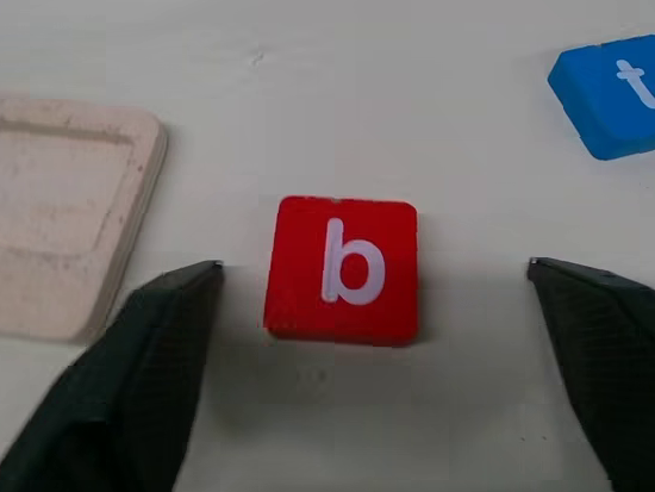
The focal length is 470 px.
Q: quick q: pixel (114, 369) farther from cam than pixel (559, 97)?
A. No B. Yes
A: A. No
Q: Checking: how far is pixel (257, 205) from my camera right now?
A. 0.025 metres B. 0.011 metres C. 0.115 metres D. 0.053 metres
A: C. 0.115 metres
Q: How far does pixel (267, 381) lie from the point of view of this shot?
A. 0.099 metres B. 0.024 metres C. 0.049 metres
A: A. 0.099 metres
